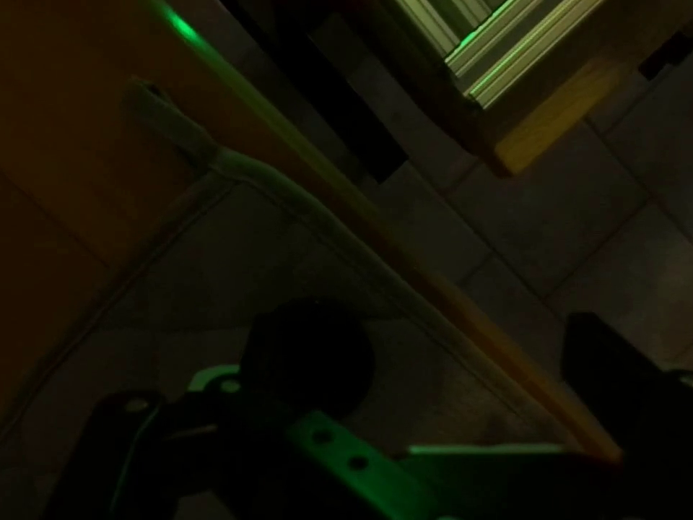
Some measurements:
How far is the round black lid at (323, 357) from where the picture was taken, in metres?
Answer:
The round black lid at (323, 357) lies at roughly 0.20 metres from the camera.
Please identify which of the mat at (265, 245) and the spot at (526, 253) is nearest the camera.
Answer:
Of the mat at (265, 245) and the spot at (526, 253), nearest the camera position is the mat at (265, 245).
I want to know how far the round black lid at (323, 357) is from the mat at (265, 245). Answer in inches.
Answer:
The distance of the round black lid at (323, 357) from the mat at (265, 245) is about 2 inches.
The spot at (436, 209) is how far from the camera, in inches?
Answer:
The camera sees the spot at (436, 209) at a depth of 43 inches.
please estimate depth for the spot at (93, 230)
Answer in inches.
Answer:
The distance between the lens and the spot at (93, 230) is 8 inches.
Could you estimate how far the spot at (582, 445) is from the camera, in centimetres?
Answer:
The estimated depth of the spot at (582, 445) from the camera is 23 centimetres.
